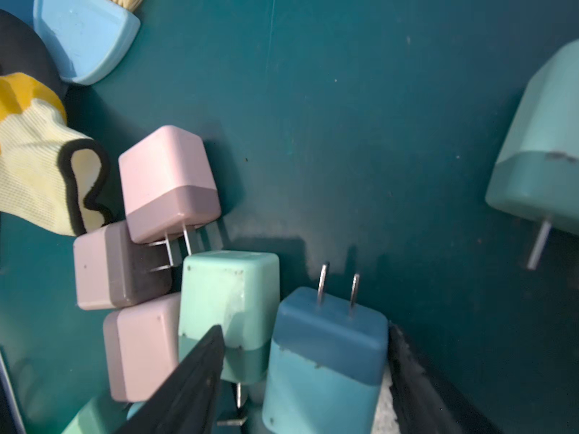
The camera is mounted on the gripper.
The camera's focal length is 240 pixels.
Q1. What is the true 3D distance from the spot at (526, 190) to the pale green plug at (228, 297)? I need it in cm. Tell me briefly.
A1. roughly 10.8 cm

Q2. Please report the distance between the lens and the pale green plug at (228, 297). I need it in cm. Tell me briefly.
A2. Maybe 10.3 cm.

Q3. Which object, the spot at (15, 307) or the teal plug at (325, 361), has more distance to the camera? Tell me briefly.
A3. The more distant is the spot at (15, 307).

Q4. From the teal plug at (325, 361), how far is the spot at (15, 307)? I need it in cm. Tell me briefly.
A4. roughly 27.1 cm

